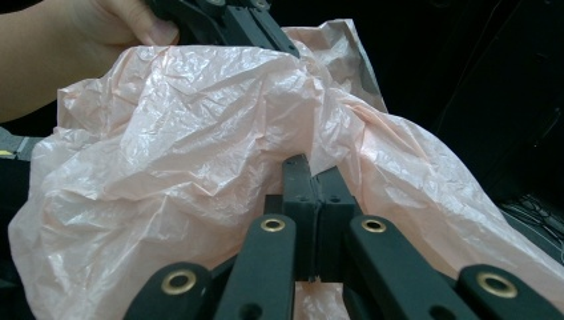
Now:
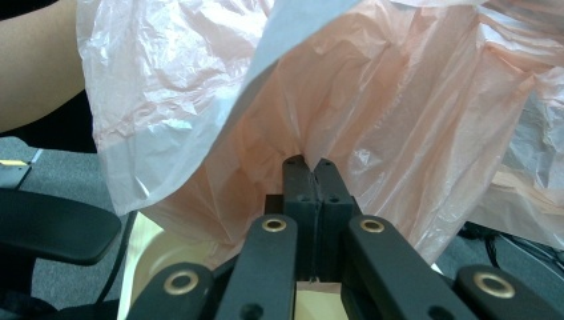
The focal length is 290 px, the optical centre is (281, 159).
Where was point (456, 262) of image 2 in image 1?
hidden
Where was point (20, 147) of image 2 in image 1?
[4, 137]
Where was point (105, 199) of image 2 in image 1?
hidden
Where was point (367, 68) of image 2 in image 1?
out of view
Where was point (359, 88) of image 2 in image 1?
out of view
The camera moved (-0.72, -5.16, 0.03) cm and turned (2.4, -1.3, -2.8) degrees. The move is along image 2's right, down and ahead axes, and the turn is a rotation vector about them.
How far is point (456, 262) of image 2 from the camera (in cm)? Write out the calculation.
Match in image 1: hidden, so can't triangulate
Depth by eye ≈ 154.6 cm
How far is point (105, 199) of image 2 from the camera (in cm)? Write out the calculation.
Match in image 1: hidden, so can't triangulate
Depth by eye ≈ 129.0 cm
